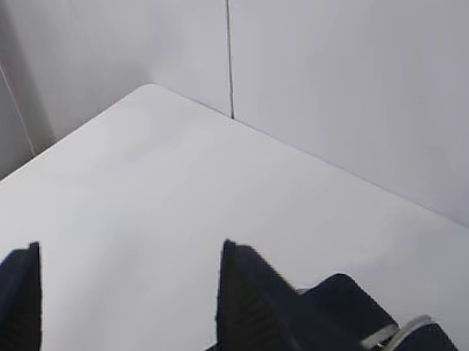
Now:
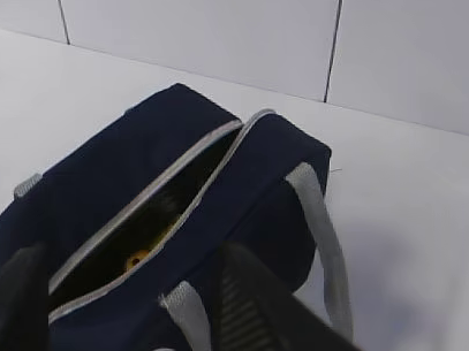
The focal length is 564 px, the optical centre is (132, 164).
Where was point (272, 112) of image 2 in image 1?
[430, 320]
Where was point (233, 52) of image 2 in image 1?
[400, 165]
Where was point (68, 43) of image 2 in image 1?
[233, 117]
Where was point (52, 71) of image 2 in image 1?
[214, 147]
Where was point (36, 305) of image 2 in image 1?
on the gripper
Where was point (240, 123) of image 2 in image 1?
[396, 329]
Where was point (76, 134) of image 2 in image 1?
[231, 221]
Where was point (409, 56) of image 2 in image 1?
out of view
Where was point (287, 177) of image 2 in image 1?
out of view
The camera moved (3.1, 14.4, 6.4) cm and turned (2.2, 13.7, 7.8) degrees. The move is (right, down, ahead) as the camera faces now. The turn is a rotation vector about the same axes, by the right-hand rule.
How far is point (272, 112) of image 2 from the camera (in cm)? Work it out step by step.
In image 1: (430, 320)
Lens distortion: small
Corrected for the turn = (430, 320) rotated by (-2.2, -13.7, -7.8) degrees = (294, 298)
Parallax in y = 298 - 112 = 186 px
Pixels from centre = 298 - 164 = 134 px
Depth = (focal length * move down - pixels from centre * move ahead) / parallax = (564 * 14.4 - 134 * 6.4) / 186 = (8121.6 - 857.6) / 186 = 7264 / 186 = 39.1 cm
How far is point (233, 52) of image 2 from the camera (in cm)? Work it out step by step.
In image 1: (400, 165)
Lens distortion: small
Corrected for the turn = (400, 165) rotated by (-2.2, -13.7, -7.8) degrees = (249, 161)
Parallax in y = 161 - 52 = 109 px
Pixels from centre = 161 - 164 = -3 px
Depth = (focal length * move down - pixels from centre * move ahead) / parallax = (564 * 14.4 - (-3) * 6.4) / 109 = (8121.6 - (-19.2)) / 109 = 8140.8 / 109 = 74.7 cm
